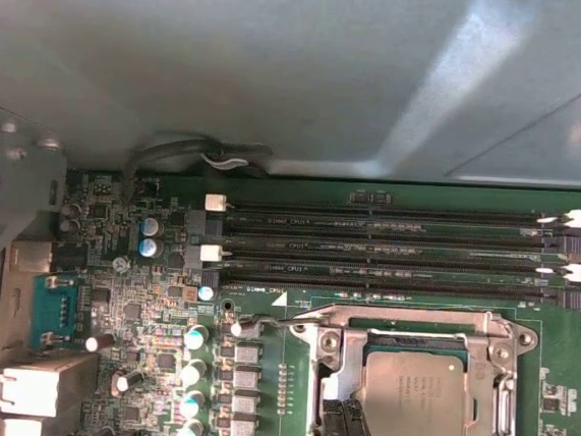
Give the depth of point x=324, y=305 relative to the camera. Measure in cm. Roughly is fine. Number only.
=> 17
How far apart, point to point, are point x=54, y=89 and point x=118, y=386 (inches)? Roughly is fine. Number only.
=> 5
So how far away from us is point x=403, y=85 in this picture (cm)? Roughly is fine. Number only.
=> 9
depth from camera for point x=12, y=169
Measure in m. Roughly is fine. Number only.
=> 0.12
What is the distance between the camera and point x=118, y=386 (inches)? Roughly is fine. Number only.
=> 7
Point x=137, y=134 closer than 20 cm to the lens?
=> yes
